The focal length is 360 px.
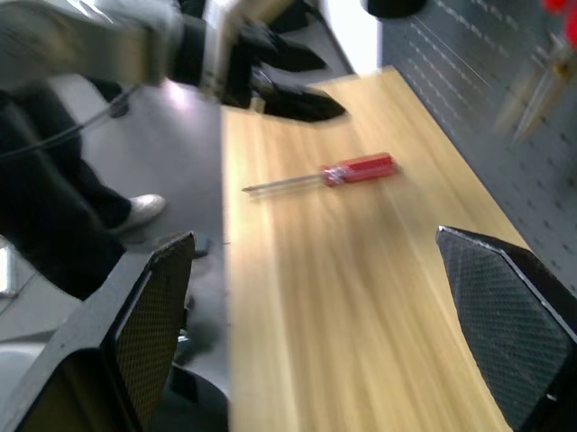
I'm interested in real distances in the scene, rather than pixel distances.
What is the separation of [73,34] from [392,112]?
0.386 meters

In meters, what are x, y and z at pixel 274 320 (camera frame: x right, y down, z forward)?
(-0.009, 0.095, 0.321)

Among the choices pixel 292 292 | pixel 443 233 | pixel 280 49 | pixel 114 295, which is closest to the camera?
pixel 114 295

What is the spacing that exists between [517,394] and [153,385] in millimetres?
73

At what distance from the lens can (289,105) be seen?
303mm

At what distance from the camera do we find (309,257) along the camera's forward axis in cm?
35.8

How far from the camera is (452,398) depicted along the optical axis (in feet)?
0.843

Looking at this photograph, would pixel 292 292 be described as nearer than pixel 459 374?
No

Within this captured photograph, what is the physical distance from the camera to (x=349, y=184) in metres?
0.414

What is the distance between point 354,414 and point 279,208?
0.222m

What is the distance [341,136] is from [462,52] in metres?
0.166

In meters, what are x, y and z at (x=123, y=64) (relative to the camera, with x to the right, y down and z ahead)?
(-0.115, -0.108, 0.252)

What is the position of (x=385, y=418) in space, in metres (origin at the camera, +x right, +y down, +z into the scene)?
(0.074, 0.148, 0.257)

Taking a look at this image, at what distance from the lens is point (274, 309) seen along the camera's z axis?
1.078 ft

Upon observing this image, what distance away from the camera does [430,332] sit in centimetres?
29.0

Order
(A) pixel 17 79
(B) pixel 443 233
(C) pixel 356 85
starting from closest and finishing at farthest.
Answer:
1. (B) pixel 443 233
2. (A) pixel 17 79
3. (C) pixel 356 85

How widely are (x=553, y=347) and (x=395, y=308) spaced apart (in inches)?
10.23

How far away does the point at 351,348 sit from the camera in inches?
11.53

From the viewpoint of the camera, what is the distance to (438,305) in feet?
0.993

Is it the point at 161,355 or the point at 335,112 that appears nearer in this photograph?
the point at 161,355

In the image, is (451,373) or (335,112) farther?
(335,112)

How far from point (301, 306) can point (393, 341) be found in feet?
0.276

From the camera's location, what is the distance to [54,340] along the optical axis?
0.194 feet
